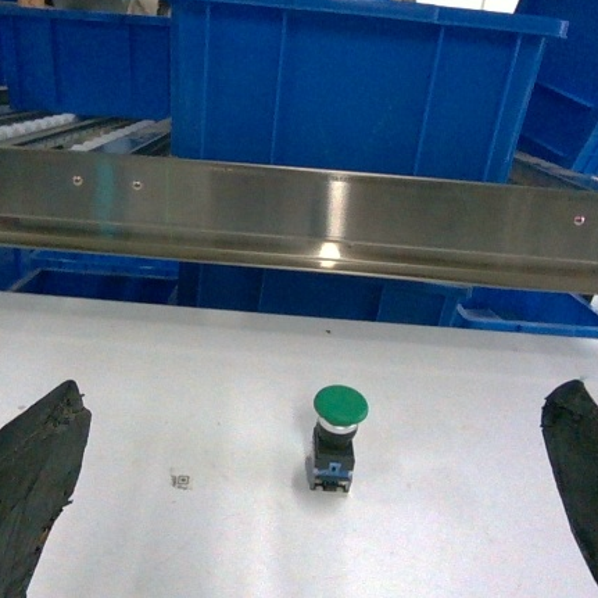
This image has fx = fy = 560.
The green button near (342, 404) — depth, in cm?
Approximately 39.0 centimetres.
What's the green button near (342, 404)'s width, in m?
It measures about 0.033 metres.
